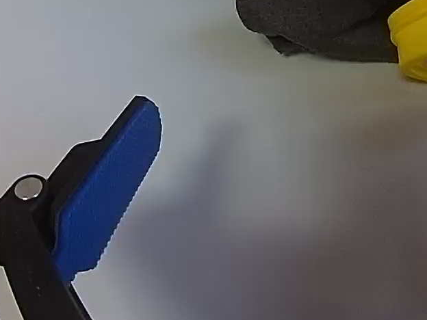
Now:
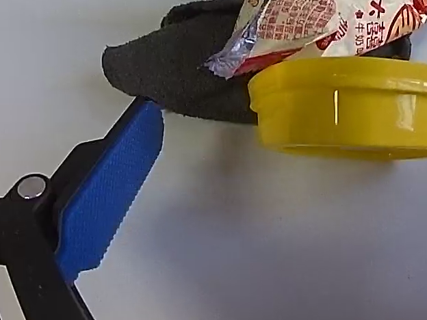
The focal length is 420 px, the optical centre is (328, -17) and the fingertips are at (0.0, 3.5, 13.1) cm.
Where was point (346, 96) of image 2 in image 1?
out of view
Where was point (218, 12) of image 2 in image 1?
out of view
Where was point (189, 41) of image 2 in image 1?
out of view
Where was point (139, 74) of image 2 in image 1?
[282, 13]
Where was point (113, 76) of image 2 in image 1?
[251, 18]
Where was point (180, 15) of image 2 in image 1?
out of view
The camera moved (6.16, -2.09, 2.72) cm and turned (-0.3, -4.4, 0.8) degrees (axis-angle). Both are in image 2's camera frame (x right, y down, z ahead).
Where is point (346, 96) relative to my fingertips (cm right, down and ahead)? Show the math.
Match in image 1: out of view, so can't triangulate
Estimated depth: about 9.1 cm
Right of the camera = (x - centre x) * depth / focal length = (346 - 328) * 9.1 / 420 = 0.4 cm
Down from the camera = (y - centre y) * depth / focal length = (96 - (-17)) * 9.1 / 420 = 2.4 cm
From the fingertips = (right, down, depth) - fingertips = (0.4, 2.4, 9.1) - (0.0, 3.5, 13.1) = (0.4, -1.1, -4.0) cm
Between the fingers? no
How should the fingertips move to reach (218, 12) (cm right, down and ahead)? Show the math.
Match in image 1: out of view, so can't triangulate
Estimated depth: about 14.9 cm
Right of the camera = (x - centre x) * depth / focal length = (218 - 328) * 14.9 / 420 = -3.9 cm
Down from the camera = (y - centre y) * depth / focal length = (12 - (-17)) * 14.9 / 420 = 1.0 cm
From the fingertips = (right, down, depth) - fingertips = (-3.9, 1.0, 14.9) - (0.0, 3.5, 13.1) = (-3.9, -2.5, 1.8) cm
Between the fingers? no
